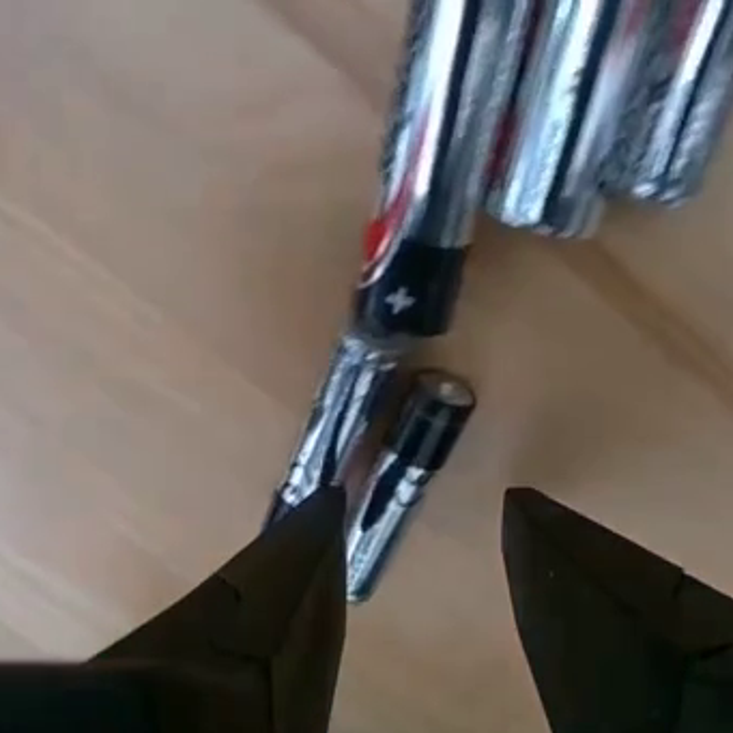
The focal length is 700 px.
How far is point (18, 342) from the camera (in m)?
0.124
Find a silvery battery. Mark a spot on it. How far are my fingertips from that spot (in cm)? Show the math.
Where the fingertips would meet: at (442, 516), depth ≈ 11.0 cm
Silvery battery: at (590, 41), depth ≈ 7.6 cm
Ahead = object depth - fingertip depth = 7.6 - 11.0 = -3.4 cm
Right of the fingertips ≈ 1.3 cm
Down from the fingertips ≈ -5.8 cm
Straight-line distance = sqrt(ahead^2 + right^2 + down^2) = sqrt((-3.4)^2 + 1.3^2 + (-5.8)^2) = 6.8 cm
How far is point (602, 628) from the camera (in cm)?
7.7
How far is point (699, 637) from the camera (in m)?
0.061
